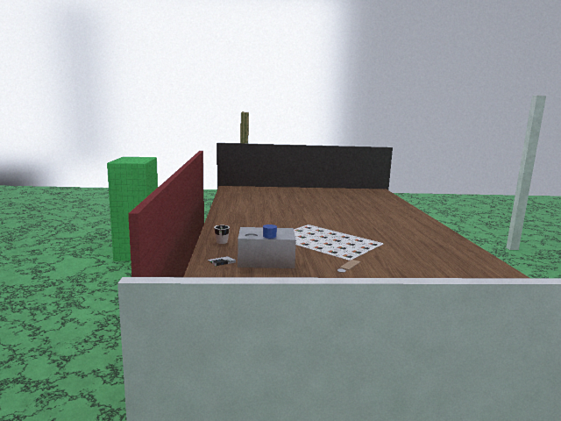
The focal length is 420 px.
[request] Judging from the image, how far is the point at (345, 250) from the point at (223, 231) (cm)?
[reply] 36.7
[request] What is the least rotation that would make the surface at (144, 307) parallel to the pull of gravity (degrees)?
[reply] 0
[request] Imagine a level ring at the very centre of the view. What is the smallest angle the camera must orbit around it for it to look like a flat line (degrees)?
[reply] 14
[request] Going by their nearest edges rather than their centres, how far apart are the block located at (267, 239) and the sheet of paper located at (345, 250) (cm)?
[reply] 7.6
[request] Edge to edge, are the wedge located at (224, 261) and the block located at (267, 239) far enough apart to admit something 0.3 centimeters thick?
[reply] Yes.
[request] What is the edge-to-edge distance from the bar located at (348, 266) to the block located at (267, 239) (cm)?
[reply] 12.0
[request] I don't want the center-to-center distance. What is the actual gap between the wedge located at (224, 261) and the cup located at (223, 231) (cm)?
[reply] 11.0
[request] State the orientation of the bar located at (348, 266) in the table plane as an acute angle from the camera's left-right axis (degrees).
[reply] 55
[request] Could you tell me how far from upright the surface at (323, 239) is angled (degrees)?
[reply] 90
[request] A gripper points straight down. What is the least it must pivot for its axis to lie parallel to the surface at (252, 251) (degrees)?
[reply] 0
